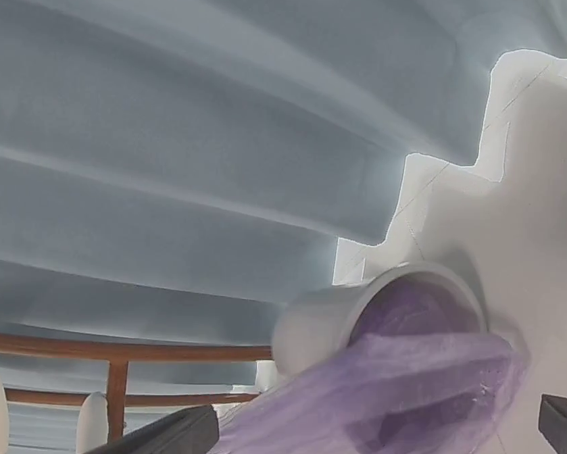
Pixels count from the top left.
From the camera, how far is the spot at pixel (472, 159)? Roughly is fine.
42 cm.
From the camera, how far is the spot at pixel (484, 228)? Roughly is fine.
42 cm.
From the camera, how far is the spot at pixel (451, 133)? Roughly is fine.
40 cm.
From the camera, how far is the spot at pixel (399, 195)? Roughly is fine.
57 cm.
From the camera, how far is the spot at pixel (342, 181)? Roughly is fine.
50 cm.
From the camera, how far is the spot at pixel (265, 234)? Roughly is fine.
57 cm.
